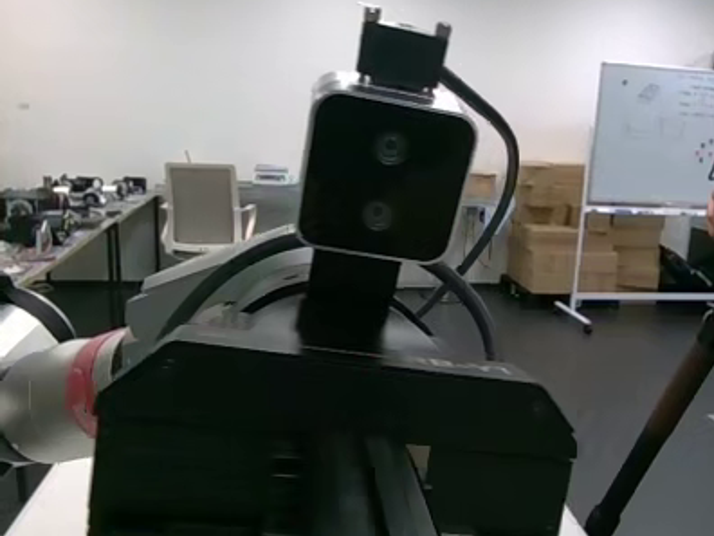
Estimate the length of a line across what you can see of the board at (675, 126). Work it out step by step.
Physical size ≈ 92.0 cm
Endpoints: (669, 204), (680, 67)
Size in the image = √((680 - 669)² + (204 - 67)²) = 137 px
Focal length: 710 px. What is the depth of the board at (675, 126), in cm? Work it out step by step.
Distance = focal length × physical size / size in the image = 710 × 92.0 / 137 = 476.8 cm
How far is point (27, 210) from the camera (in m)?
2.88
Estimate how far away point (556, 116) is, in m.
5.37
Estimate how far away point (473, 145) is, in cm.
18.1
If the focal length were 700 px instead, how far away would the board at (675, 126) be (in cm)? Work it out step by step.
Distance = focal length × physical size / size in the image = 700 × 92.0 / 137 = 470.1 cm
